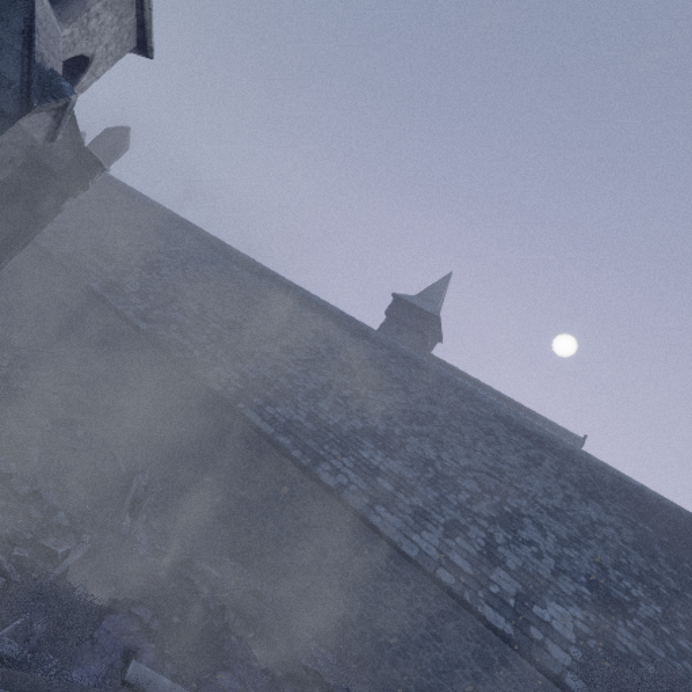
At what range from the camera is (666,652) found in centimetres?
1013

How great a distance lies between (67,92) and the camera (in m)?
5.48

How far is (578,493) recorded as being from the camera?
556 inches

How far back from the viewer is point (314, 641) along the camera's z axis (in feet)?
33.4

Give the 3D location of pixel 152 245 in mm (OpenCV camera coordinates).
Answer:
(-10053, -5264, 22628)

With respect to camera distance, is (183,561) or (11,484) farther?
(183,561)

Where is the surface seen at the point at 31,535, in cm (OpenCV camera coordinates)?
(-432, 260, 626)

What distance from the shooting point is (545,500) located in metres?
13.4

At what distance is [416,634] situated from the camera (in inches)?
398

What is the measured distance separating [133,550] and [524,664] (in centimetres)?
824

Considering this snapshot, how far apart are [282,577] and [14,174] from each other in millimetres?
10548

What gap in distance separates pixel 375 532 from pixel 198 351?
8.66 m

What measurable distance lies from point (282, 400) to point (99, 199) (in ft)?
67.4

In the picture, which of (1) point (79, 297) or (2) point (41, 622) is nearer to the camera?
(2) point (41, 622)

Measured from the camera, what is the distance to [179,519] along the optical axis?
1068cm

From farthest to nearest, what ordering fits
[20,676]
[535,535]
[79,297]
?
1. [79,297]
2. [535,535]
3. [20,676]

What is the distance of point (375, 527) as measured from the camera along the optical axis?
36.3ft

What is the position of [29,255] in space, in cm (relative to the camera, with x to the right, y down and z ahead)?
(-1400, -406, 1941)

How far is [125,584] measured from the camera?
687 cm

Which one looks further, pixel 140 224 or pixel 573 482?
pixel 140 224

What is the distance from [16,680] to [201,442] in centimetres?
907

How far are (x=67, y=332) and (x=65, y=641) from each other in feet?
46.8

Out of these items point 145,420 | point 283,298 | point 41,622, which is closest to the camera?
point 41,622
